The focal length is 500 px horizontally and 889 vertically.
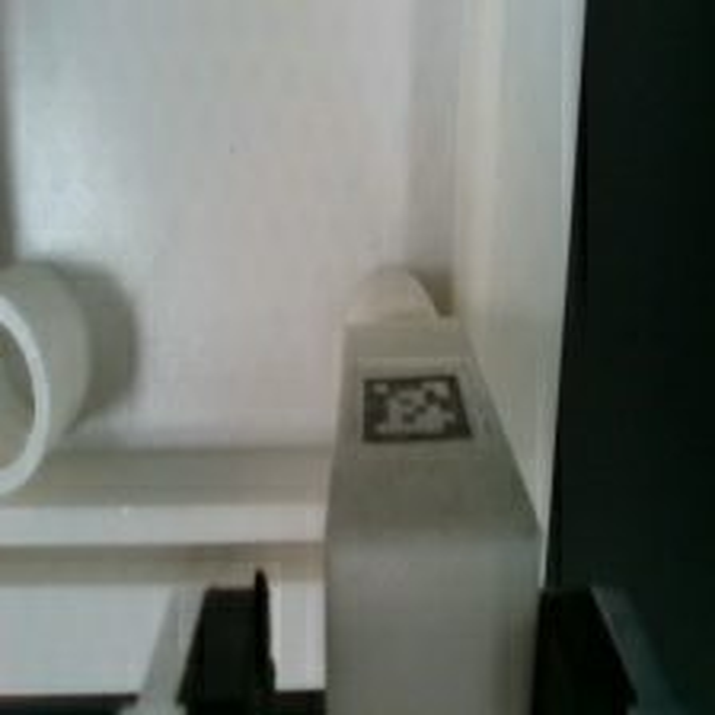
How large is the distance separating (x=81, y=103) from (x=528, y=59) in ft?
0.422

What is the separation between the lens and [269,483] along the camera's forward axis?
0.154 m

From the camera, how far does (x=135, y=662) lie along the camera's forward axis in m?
0.149

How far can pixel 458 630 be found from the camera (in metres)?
0.070

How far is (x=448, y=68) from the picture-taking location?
0.510 feet

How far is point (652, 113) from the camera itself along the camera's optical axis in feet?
0.533

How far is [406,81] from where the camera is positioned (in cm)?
15.5

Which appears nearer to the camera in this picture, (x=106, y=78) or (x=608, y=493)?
(x=106, y=78)

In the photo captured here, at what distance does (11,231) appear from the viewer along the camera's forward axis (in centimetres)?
15.4

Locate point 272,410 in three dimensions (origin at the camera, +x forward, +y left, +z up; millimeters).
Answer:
(167, 30, -11)

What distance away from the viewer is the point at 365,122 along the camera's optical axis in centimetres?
15.6

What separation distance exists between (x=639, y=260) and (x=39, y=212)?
19.2 centimetres

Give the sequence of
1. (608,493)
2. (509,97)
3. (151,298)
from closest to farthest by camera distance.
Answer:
(509,97)
(151,298)
(608,493)

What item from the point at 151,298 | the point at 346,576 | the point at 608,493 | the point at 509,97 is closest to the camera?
the point at 346,576

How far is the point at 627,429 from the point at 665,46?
0.236 ft

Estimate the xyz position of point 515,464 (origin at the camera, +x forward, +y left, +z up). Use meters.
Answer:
(0.084, -0.025, -0.011)

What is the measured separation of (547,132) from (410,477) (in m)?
0.080

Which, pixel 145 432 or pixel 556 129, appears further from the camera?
pixel 145 432

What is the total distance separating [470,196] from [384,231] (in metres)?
0.030

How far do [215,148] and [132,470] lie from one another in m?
0.062

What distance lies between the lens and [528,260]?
13.9 cm

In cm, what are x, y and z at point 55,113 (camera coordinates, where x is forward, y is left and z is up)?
(15.1, 9.2, 4.0)
